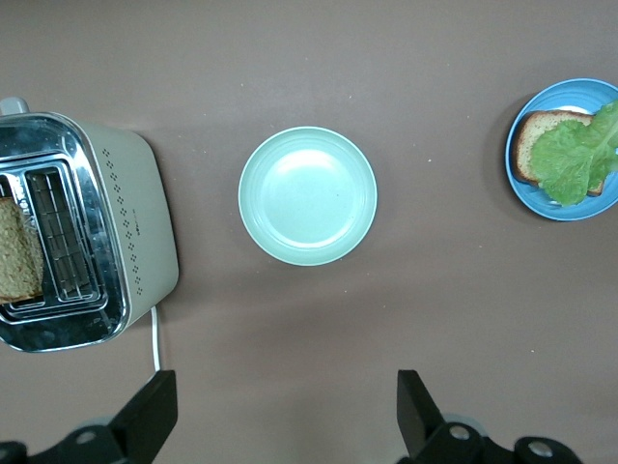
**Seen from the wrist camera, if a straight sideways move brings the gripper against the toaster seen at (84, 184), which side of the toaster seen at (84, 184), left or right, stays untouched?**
Left

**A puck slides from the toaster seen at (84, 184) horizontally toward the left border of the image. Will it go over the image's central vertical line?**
No

